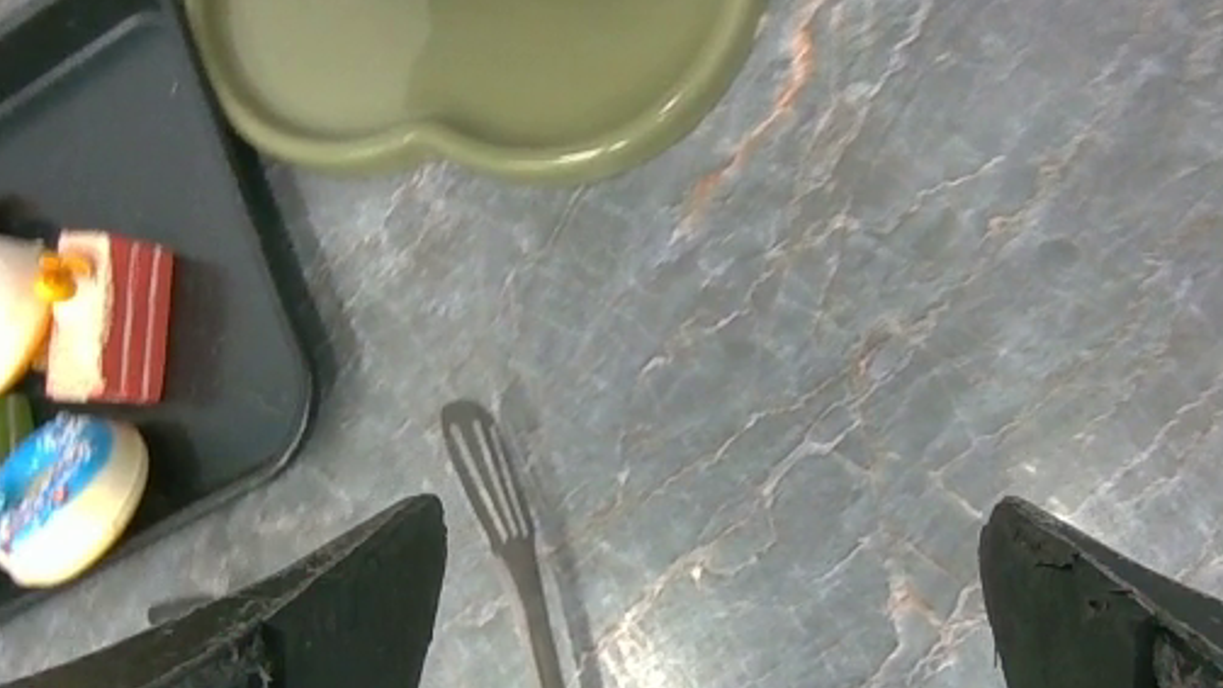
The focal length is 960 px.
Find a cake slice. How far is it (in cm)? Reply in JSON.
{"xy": [105, 356], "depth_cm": 37.8}
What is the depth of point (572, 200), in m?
0.369
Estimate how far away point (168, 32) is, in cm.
41.8
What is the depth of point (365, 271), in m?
0.389
